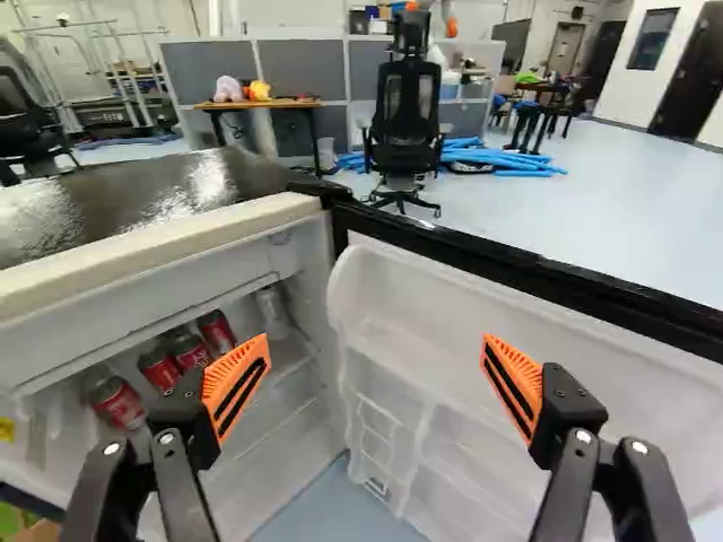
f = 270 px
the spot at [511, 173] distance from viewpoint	118 in
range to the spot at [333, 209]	14 in
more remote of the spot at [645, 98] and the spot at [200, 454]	the spot at [645, 98]
